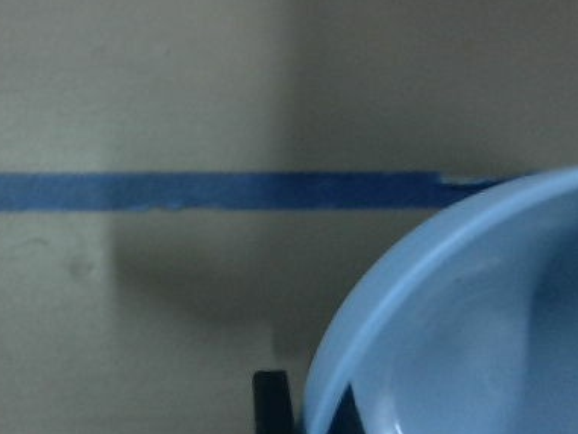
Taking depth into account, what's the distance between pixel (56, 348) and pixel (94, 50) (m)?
Around 0.083 meters
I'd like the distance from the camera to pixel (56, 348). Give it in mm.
Around 197 millimeters
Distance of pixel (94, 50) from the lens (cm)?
Around 18.2 centimeters
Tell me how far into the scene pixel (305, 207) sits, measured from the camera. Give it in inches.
Around 7.9 inches
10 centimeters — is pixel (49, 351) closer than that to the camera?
Nope
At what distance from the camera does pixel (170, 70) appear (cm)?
Around 18.6 centimeters
